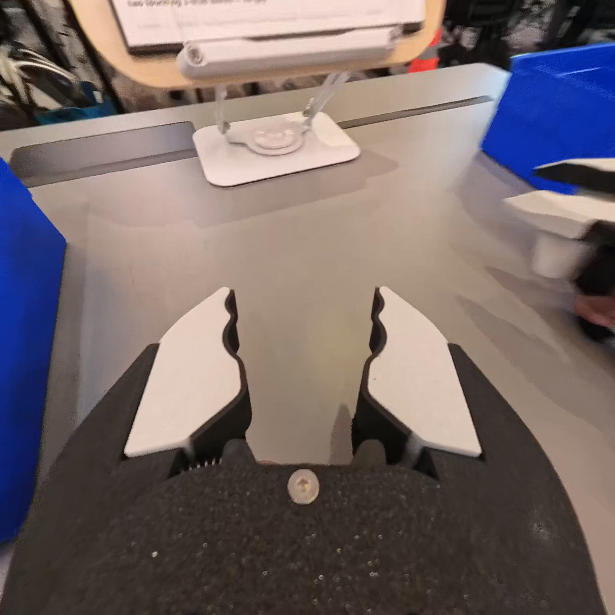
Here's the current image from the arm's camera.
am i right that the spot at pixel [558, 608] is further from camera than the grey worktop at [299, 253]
No

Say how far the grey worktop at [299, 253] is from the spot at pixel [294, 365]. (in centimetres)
12.6 centimetres

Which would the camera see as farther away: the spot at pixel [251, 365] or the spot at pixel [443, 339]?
The spot at pixel [251, 365]

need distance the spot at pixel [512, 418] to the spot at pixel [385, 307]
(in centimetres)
5.4 centimetres

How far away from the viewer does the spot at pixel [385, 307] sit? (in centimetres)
10.7 centimetres

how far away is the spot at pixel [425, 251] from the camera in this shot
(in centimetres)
28.4 centimetres

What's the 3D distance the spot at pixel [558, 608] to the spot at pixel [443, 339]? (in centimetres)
6.3 centimetres

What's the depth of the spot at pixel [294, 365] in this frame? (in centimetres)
21.4 centimetres

